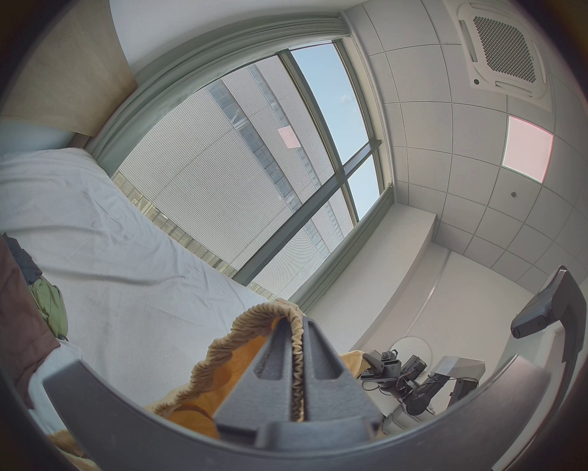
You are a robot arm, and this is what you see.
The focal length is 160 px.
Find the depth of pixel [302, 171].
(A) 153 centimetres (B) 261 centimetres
(A)
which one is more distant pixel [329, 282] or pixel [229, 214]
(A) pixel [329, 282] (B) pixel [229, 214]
(A)
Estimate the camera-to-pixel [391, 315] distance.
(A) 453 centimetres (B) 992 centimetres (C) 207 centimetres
(C)
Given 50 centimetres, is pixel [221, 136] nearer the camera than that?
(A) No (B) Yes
(A)
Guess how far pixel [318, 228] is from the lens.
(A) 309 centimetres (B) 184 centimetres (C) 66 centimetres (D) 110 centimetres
(B)
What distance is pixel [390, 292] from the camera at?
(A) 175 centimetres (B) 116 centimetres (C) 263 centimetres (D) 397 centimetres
(A)
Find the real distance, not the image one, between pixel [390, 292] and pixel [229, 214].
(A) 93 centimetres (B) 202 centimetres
(B)
